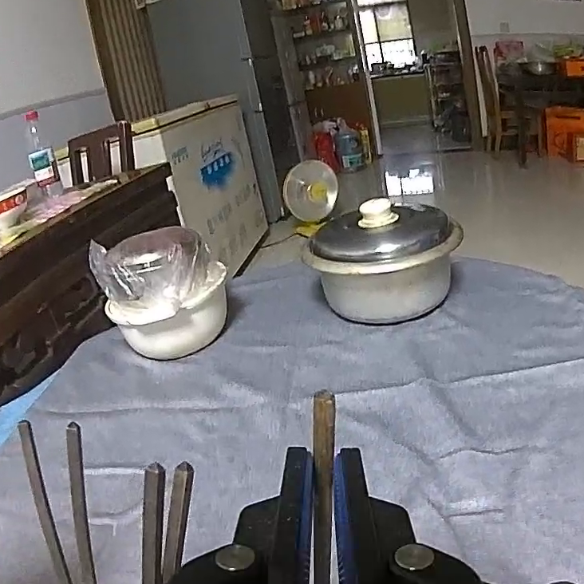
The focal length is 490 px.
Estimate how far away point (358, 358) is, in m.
0.59
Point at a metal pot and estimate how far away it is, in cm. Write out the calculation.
Location: (380, 258)
Endpoints: (305, 249), (450, 273)
Span in the image = √((450 - 305)² + (273 - 249)²) = 147 px
Actual span ≈ 19.5 cm
Distance from the camera = focal length · actual span / span in the image = 490 · 19.5 / 147 = 65.0 cm
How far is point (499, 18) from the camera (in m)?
3.64
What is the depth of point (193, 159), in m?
2.00
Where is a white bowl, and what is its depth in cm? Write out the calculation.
Location: (195, 326)
Endpoints: (121, 334), (226, 311)
Span in the image = √((226 - 121)² + (334 - 311)²) = 107 px
Actual span ≈ 15.3 cm
Distance from the camera = focal length · actual span / span in the image = 490 · 15.3 / 107 = 70.1 cm
